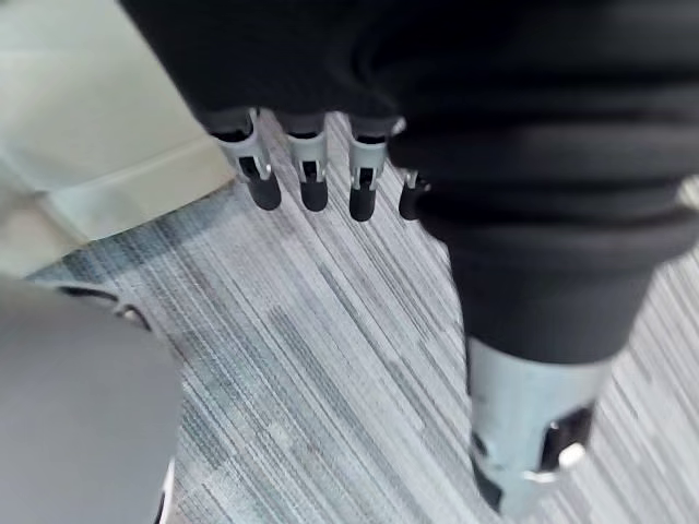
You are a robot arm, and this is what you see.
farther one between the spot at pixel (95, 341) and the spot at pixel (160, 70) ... The spot at pixel (160, 70)
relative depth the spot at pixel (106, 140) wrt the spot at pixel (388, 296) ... -15.7 inches
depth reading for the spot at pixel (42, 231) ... 14.9 inches
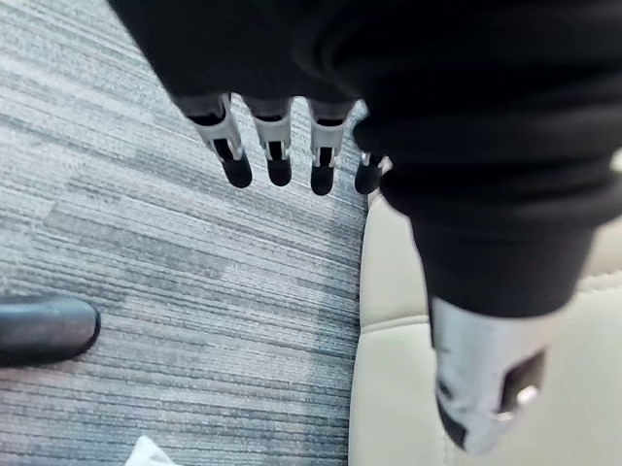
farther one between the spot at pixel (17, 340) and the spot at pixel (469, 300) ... The spot at pixel (17, 340)
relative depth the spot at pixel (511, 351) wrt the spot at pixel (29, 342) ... -8.7 inches
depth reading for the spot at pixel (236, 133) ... 5.5 inches
